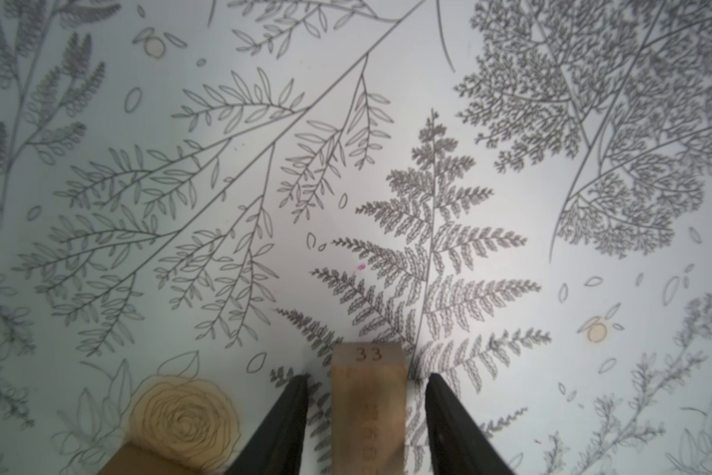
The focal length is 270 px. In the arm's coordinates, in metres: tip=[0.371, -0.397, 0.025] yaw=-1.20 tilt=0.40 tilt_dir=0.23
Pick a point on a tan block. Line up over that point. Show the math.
Tan block: at (369, 411)
Where the gripper would land: (362, 386)
Gap right in the image ≈ 0.002 m
Gap up in the image ≈ -0.002 m
Image right, in the arm's axes = (cos(yaw), sin(yaw)) = (cos(-1.20), sin(-1.20)) = (0.362, -0.932)
Image up, in the arm's axes = (-sin(yaw), cos(yaw)) = (0.932, 0.362)
Move = gap right * image right + gap up * image up = 0.002 * (0.362, -0.932) + (-0.002) * (0.932, 0.362) = (-0.001, -0.003) m
New position = tip + move = (0.371, -0.397) + (-0.001, -0.003) = (0.370, -0.400) m
Length of the move = sqrt((-0.001)^2 + (-0.003)^2) = 0.003 m
Already lined up (within 0.02 m)? 0.003 < 0.02, so yes
